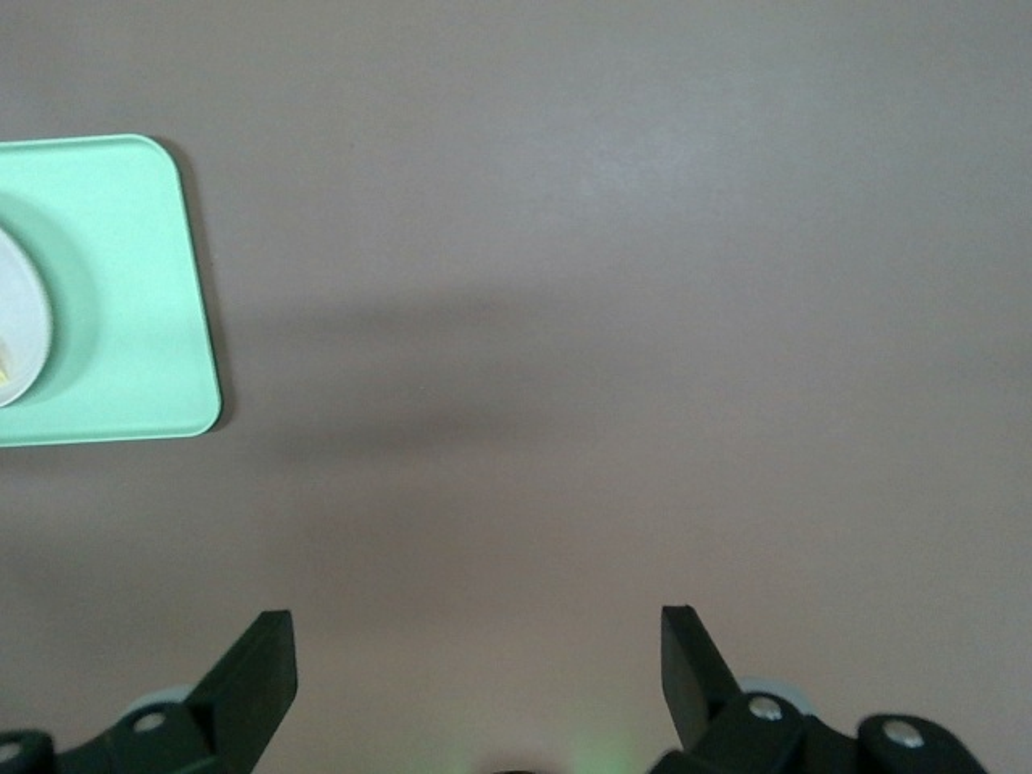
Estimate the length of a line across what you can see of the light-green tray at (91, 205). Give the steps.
True span ~ 27.2 cm
Edge pixels: (93, 137), (111, 439)
Span in pixels = sqrt((111 - 93)**2 + (439 - 137)**2) = 303 px
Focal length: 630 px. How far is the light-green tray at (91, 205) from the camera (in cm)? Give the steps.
Depth = focal length * true span / span in pixels = 630 * 27.2 / 303 = 56.6 cm
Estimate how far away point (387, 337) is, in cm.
56.5
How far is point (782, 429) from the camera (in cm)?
57.5
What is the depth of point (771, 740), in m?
0.095
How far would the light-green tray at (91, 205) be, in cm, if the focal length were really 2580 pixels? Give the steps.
Depth = focal length * true span / span in pixels = 2580 * 27.2 / 303 = 231.6 cm
